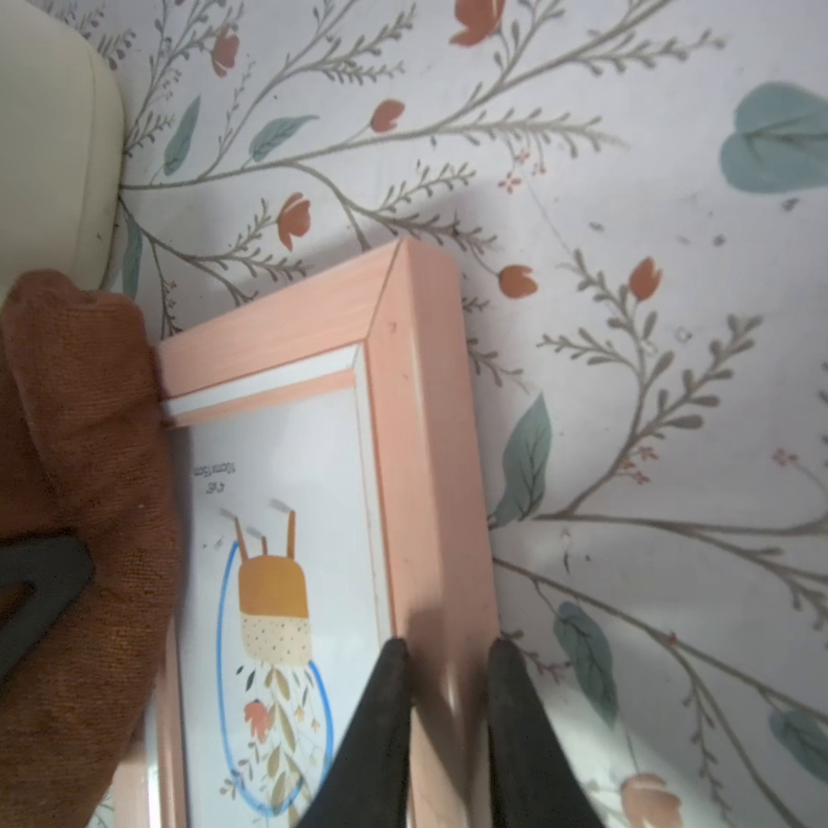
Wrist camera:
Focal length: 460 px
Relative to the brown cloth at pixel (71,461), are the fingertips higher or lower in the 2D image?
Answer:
Lower
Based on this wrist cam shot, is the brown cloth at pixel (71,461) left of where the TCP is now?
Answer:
Yep
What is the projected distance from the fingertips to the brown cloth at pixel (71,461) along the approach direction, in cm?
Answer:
5.1 cm
